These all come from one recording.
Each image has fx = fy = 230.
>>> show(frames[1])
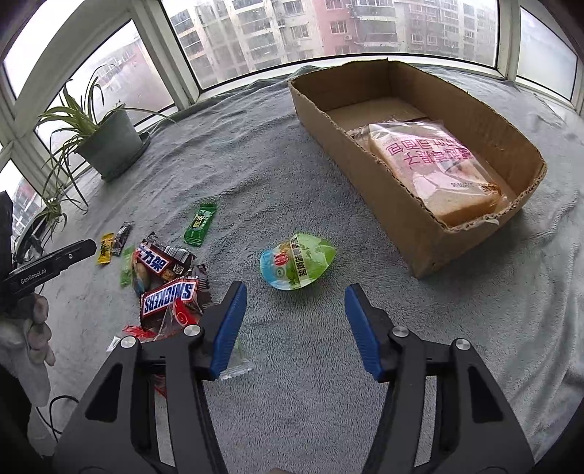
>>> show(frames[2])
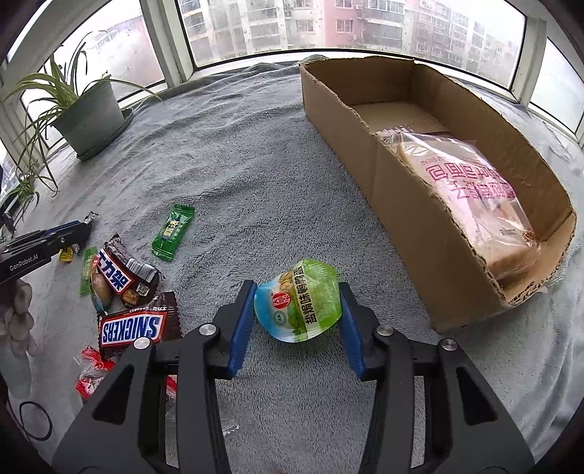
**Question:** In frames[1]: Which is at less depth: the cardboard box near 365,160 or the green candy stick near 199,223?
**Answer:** The cardboard box.

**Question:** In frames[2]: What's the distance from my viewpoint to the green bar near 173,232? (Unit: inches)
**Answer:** 6.1 in.

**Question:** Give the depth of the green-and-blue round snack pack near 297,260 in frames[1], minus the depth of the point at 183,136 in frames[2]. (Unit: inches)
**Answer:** -3.6 in.

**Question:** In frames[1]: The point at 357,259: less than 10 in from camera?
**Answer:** Yes.

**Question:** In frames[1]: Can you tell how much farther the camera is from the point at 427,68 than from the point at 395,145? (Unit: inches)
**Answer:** 7.7 in.

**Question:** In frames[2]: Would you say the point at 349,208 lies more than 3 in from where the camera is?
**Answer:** Yes.

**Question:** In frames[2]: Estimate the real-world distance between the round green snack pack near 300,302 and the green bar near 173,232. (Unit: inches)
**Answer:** 4.4 in.

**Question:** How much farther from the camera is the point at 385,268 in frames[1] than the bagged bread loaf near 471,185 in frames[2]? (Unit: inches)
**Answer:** 2.0 in.

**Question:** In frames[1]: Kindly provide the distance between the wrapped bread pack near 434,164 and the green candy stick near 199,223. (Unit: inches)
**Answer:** 8.2 in.

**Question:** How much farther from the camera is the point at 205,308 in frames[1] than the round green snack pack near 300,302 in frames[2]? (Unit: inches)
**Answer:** 2.0 in.

